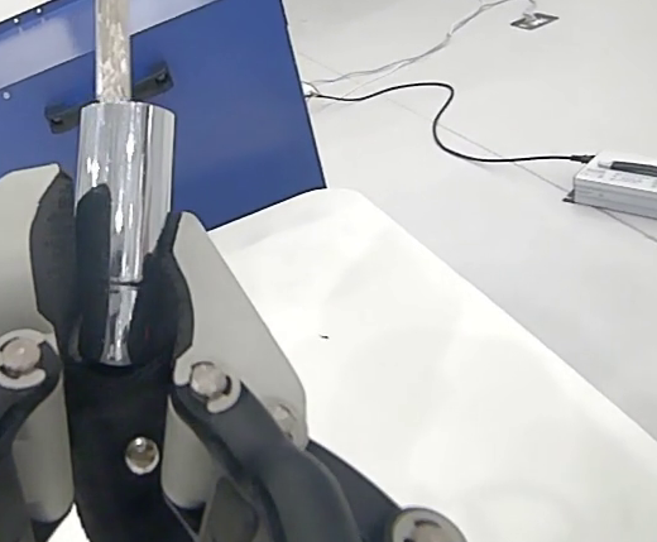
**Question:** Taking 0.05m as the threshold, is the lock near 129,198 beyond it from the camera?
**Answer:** Yes

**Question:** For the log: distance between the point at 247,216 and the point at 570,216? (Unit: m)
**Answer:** About 1.06m.

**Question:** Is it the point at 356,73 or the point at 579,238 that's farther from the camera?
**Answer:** Probably the point at 356,73.

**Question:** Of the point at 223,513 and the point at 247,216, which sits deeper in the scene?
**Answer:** The point at 247,216 is more distant.

